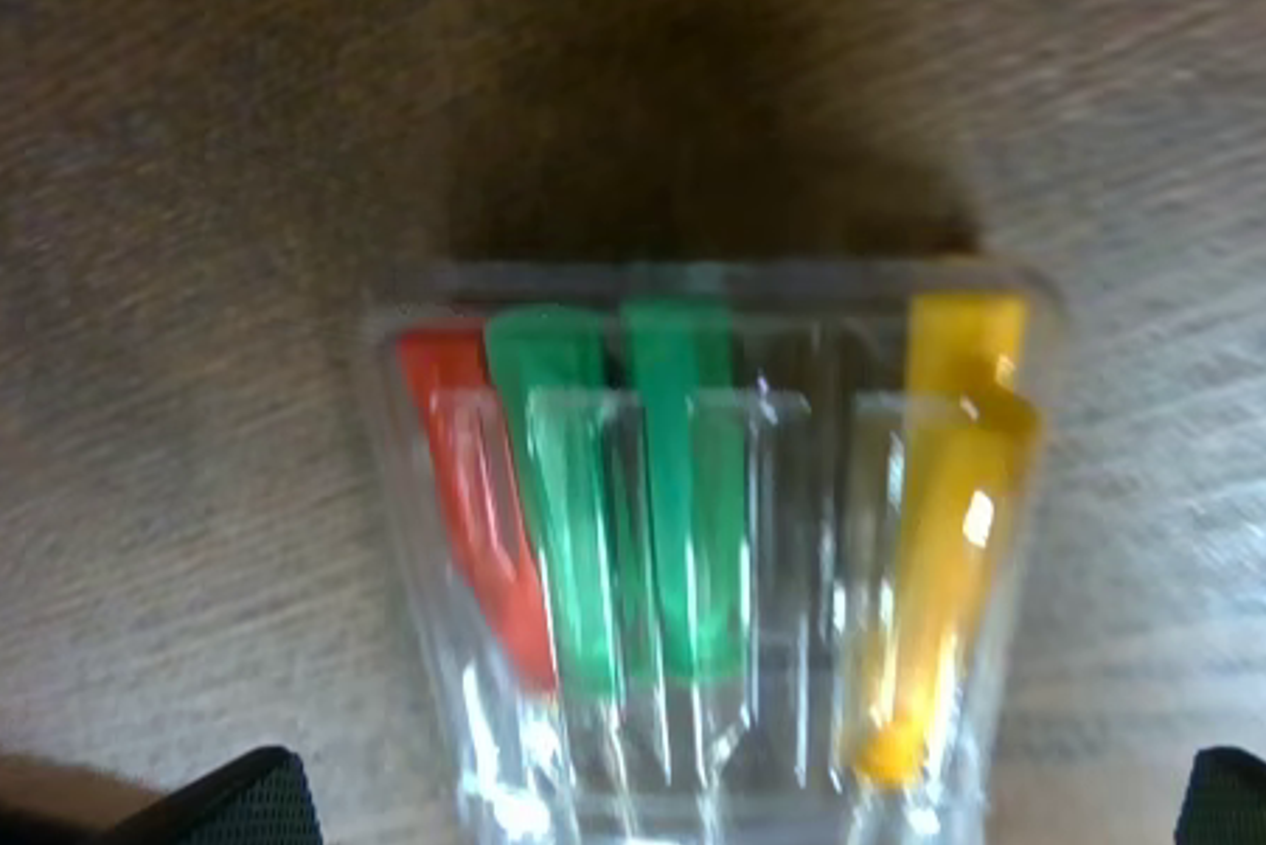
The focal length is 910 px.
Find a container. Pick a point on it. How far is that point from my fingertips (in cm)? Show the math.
Where the fingertips would meet: at (733, 794), depth ~ 9.5 cm
Container: at (708, 450), depth ~ 11.0 cm
Forward = object depth - fingertip depth = 11.0 - 9.5 = 1.5 cm
Right of the fingertips ~ -0.3 cm
Down from the fingertips ~ -3.6 cm
Total distance = sqrt(forward**2 + right**2 + down**2) = sqrt(1.5**2 + (-0.3)**2 + (-3.6)**2) = 3.9 cm
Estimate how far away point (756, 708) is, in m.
0.140
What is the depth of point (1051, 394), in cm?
11.4
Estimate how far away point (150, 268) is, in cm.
11.0
